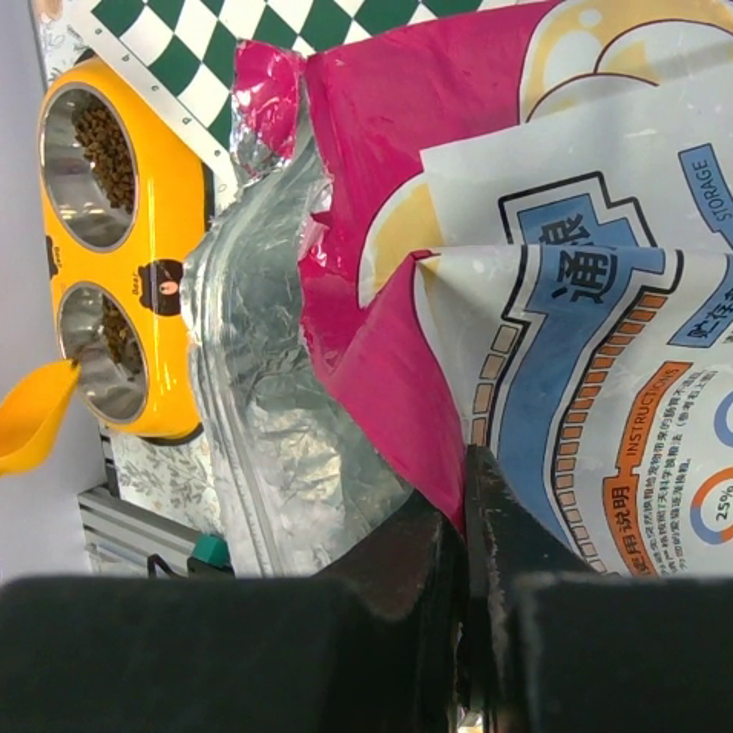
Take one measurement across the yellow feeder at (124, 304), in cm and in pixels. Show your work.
Actual size ≈ 32.2 cm
Edge pixels: (124, 82), (124, 431)
Apparent size = 431 − 82 = 349 px
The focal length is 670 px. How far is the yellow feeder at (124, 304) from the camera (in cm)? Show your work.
Depth = focal length × actual size ÷ apparent size = 670 × 32.2 ÷ 349 = 61.8 cm
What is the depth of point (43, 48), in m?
0.626
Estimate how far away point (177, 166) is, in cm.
54.3
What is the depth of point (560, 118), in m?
0.165
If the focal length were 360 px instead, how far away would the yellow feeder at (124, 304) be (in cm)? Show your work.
Depth = focal length × actual size ÷ apparent size = 360 × 32.2 ÷ 349 = 33.2 cm
